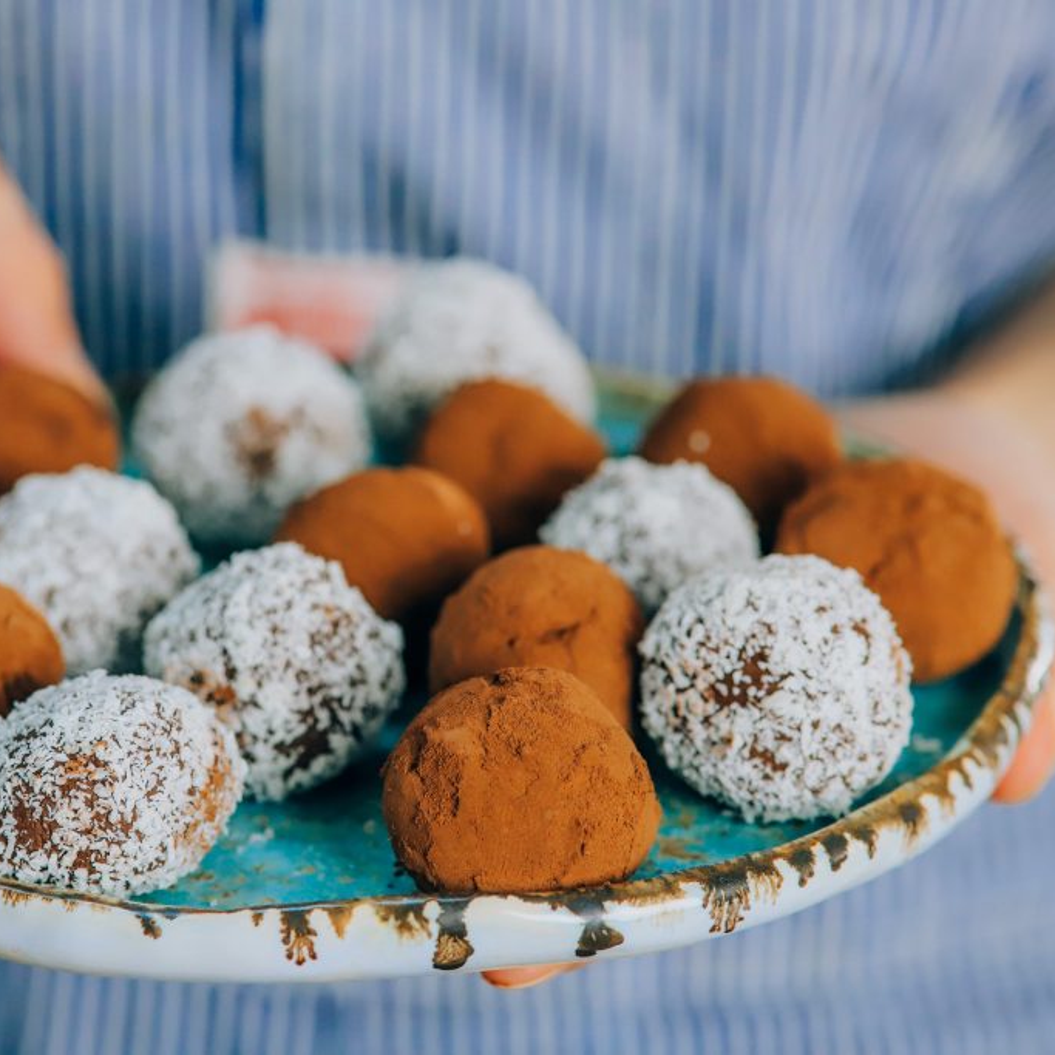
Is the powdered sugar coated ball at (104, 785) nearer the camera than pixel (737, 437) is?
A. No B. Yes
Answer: B
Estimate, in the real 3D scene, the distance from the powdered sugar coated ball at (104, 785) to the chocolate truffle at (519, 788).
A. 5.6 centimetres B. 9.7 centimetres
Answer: A
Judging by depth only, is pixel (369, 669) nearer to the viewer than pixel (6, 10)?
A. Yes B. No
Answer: A
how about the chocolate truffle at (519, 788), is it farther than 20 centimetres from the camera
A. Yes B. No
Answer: A
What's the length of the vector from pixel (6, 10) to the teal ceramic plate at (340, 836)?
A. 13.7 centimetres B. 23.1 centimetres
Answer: B
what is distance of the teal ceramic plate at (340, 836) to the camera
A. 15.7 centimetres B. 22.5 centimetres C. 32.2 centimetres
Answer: C
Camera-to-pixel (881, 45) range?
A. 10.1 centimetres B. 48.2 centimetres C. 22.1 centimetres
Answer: B
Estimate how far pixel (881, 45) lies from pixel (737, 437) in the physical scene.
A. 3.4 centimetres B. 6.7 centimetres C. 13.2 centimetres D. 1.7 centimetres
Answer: C
